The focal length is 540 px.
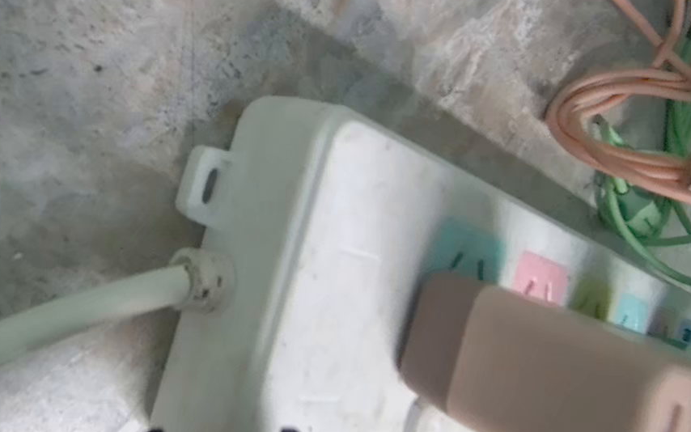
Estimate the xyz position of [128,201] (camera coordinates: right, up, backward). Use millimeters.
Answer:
(-45, 2, -106)

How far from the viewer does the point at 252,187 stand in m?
0.11

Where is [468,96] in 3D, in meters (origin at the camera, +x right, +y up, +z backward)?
(0.039, 0.038, -0.192)

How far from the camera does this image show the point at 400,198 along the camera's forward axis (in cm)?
12.2

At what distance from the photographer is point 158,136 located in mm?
108

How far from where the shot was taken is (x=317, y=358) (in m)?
0.11

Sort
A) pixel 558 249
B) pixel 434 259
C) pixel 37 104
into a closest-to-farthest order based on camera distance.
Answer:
pixel 37 104 → pixel 434 259 → pixel 558 249

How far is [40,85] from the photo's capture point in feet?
0.29

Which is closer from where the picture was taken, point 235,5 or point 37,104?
point 37,104

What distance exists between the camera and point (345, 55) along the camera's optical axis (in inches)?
5.72

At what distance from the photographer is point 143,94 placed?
0.340 ft

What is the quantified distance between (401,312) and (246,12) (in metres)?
0.07

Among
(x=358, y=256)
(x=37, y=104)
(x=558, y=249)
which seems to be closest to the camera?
(x=37, y=104)

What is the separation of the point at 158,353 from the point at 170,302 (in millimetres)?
26

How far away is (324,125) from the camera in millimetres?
104

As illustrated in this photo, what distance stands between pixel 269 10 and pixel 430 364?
0.267 ft

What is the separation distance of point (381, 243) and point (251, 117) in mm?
37

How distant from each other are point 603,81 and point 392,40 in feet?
0.41

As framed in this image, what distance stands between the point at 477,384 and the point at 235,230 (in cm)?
5.5

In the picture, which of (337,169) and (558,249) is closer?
(337,169)

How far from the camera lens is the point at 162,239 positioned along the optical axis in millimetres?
114

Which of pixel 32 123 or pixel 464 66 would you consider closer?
pixel 32 123

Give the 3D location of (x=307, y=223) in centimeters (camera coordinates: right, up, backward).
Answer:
(-0.8, -0.1, -10.3)
